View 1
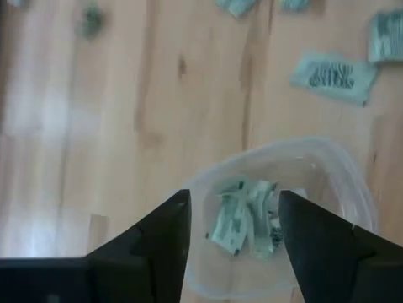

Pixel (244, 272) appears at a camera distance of twenty-four centimetres.
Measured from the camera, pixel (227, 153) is twenty-five centimetres away.
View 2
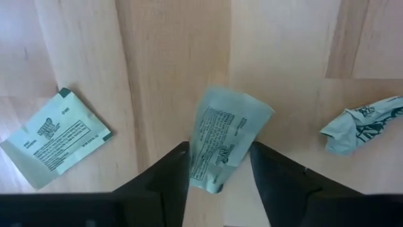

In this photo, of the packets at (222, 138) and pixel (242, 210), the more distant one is pixel (242, 210).
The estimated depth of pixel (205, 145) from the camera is eleven centimetres.
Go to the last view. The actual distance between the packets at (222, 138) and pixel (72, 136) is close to eight centimetres.
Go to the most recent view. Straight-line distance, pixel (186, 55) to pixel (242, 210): ten centimetres.
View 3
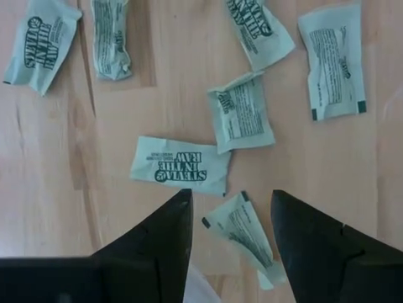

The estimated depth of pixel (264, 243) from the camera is seventeen centimetres.
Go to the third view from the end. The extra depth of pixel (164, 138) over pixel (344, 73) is six centimetres.
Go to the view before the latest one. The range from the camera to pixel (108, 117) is eleven centimetres.
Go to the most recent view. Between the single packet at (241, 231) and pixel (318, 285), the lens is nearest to pixel (318, 285).
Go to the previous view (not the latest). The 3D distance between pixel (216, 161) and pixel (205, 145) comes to one centimetre.
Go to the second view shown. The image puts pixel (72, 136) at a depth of eleven centimetres.
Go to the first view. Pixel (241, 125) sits twenty-five centimetres from the camera.
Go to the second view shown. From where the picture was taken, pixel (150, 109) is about ten centimetres away.
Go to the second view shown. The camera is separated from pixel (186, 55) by nine centimetres.
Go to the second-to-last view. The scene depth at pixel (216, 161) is eleven centimetres.
